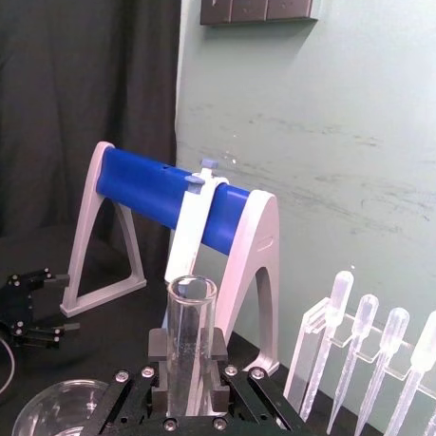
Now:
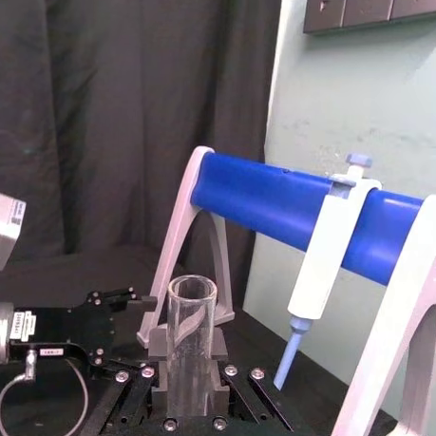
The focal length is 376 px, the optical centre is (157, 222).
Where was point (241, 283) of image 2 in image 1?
[163, 252]
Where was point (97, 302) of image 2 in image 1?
[16, 284]
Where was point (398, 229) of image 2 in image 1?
[236, 215]
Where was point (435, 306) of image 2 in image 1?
[264, 268]
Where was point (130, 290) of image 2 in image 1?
[46, 270]
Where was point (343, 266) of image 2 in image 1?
[202, 242]
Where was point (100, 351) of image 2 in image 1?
[20, 324]
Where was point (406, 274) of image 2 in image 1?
[238, 247]
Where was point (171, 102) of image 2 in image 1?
[84, 89]
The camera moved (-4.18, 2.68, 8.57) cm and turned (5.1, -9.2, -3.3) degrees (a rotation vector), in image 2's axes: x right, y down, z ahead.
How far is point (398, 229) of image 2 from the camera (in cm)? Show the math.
In image 1: (236, 215)
Lens distortion: small
Without the rotation = (236, 215) rotated by (-5.1, 9.2, 3.3) degrees = (301, 256)
Disparity in x = 301 - 398 = -97 px
Pixels from centre = 301 - 157 = 144 px
Depth = (focal length × move right - pixels from centre × move ahead) / disparity = (376 × (-4.18) - 144 × 8.57) / (-97) = (-1571.68 - 1234.08) / (-97) = -2805.76 / (-97) = 28.9 cm
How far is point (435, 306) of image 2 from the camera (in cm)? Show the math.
In image 1: (264, 268)
Lens distortion: small
Without the rotation = (264, 268) rotated by (-5.1, 9.2, 3.3) degrees = (331, 315)
Disparity in x = 331 - 435 = -104 px
Pixels from centre = 331 - 157 = 174 px
Depth = (focal length × move right - pixels from centre × move ahead) / disparity = (376 × (-4.18) - 174 × 8.57) / (-104) = (-1571.68 - 1491.18) / (-104) = -3062.86 / (-104) = 29.5 cm
